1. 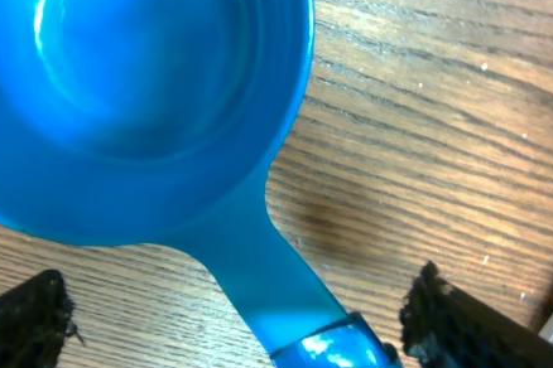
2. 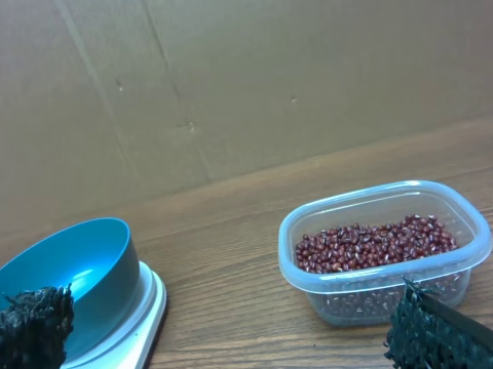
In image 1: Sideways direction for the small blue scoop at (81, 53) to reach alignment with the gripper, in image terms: right.
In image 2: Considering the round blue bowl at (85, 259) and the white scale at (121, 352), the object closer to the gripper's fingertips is the white scale.
